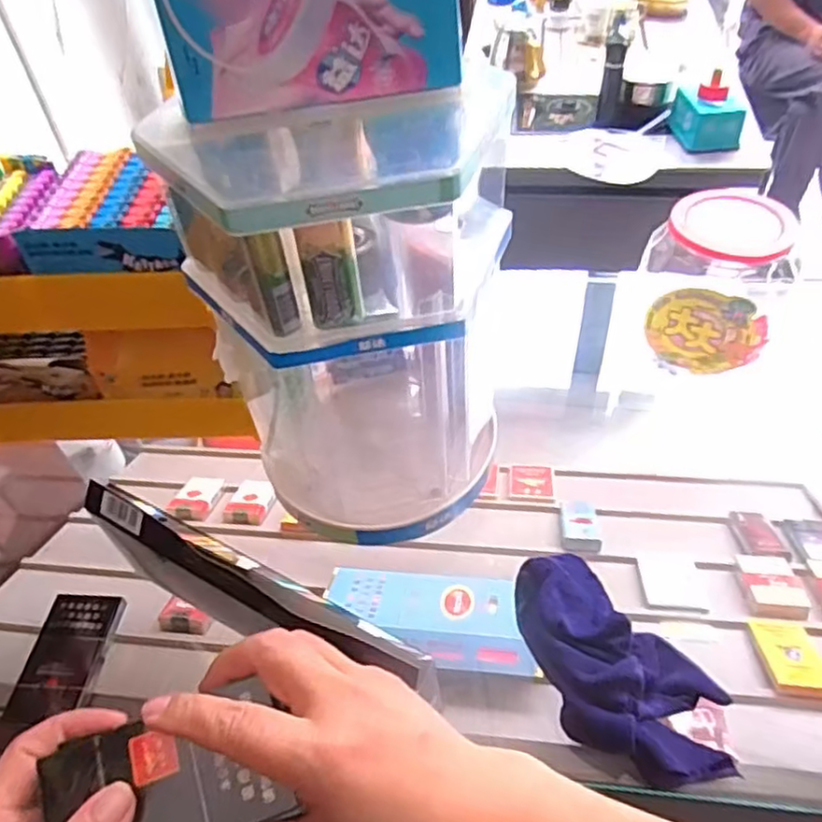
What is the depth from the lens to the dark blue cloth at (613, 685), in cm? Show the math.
Edges: (518, 572), (737, 773)
True span parallel to the image plane: about 20.4 cm
Apparent span = sqrt((737 - 518)^2 + (773 - 572)^2) = 297 px
Focal length: about 680 px
Depth = focal length * true span / apparent span = 680 * 20.4 / 297 = 46.7 cm
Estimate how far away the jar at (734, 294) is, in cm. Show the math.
Edges: (718, 189), (718, 374)
True span parallel to the image plane: about 16.8 cm
Apparent span = 374 - 189 = 185 px
Depth = focal length * true span / apparent span = 680 * 16.8 / 185 = 61.8 cm
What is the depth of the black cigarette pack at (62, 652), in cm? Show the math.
Edges: (91, 595), (30, 726)
True span parallel to the image plane: about 11.2 cm
Apparent span = sqrt((91 - 30)^2 + (726 - 595)^2) = 145 px
Depth = focal length * true span / apparent span = 680 * 11.2 / 145 = 52.5 cm
